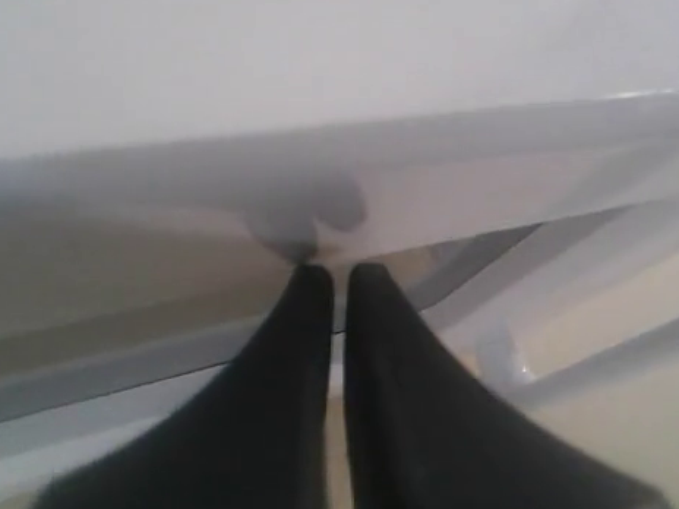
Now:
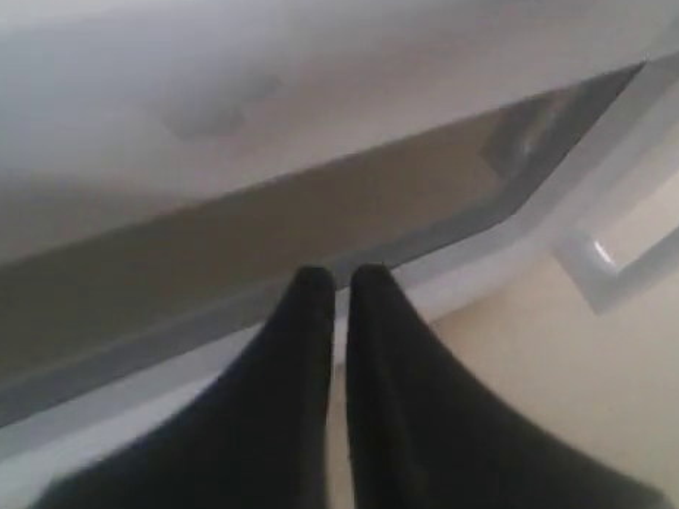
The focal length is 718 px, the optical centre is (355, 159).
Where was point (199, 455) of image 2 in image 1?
on the gripper
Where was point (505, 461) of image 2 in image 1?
on the gripper
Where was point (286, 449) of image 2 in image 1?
on the gripper
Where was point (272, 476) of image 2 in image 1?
on the gripper
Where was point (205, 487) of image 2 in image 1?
on the gripper
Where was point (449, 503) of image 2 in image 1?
on the gripper
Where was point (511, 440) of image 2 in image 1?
on the gripper
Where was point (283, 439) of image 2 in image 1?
on the gripper
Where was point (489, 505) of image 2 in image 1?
on the gripper
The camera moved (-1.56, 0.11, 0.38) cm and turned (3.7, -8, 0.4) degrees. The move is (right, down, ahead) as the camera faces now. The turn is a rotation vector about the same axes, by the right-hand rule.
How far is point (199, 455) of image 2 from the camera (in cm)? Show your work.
In image 1: it moves with the camera, so can't triangulate
Estimated depth: about 6.3 cm
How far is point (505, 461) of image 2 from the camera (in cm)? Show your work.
In image 1: it moves with the camera, so can't triangulate
Estimated depth: about 6.4 cm
